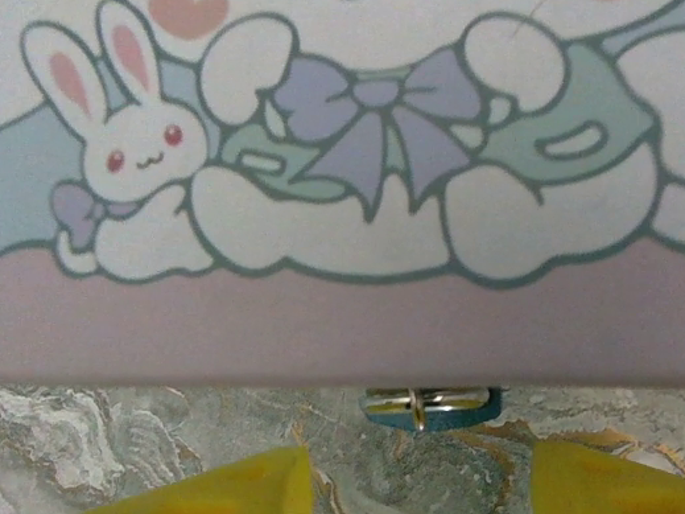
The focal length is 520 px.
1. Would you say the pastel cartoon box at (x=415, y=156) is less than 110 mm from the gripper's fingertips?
Yep
